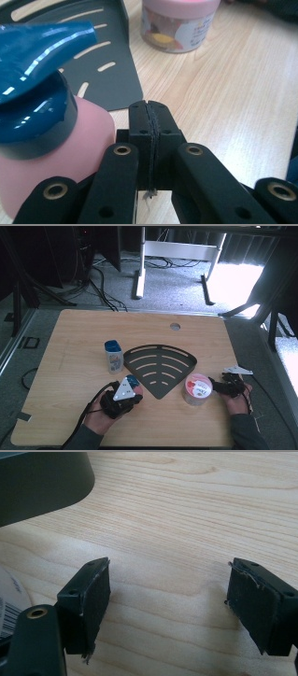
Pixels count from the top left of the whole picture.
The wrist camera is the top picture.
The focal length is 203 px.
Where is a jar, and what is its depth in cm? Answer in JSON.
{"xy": [177, 23], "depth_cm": 23.2}
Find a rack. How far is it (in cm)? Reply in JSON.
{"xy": [107, 60], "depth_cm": 26.1}
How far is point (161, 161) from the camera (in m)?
0.083
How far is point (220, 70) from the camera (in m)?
0.253
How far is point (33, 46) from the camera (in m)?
0.066
